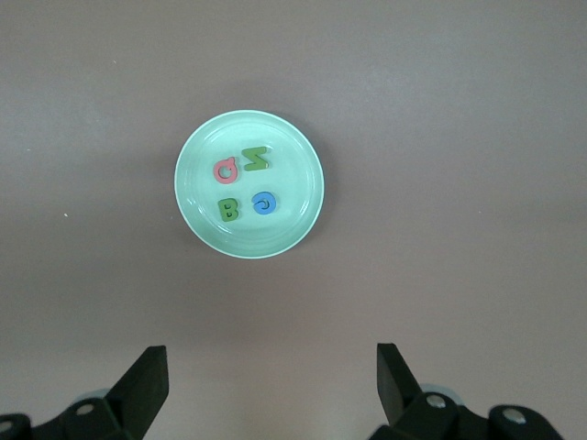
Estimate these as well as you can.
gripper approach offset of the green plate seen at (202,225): 33.5cm.
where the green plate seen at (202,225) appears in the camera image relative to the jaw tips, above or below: Above.
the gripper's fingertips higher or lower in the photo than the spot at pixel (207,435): Higher.
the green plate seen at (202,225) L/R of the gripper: Left.
